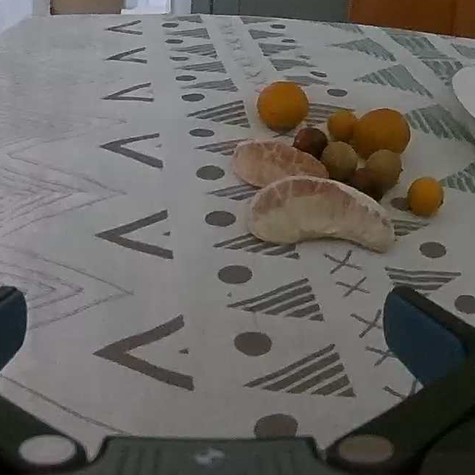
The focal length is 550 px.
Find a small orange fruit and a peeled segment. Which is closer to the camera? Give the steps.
Small orange fruit: at (284, 105), depth ~ 39.5 cm
Peeled segment: at (292, 210), depth ~ 30.6 cm
Depths: 30.6 < 39.5
Closer to the camera: peeled segment
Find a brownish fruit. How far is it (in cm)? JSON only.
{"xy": [312, 141], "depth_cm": 36.3}
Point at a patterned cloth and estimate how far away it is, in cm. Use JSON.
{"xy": [68, 174], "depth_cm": 34.0}
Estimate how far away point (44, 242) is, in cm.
28.6
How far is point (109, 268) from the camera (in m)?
0.28
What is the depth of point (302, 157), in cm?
34.6
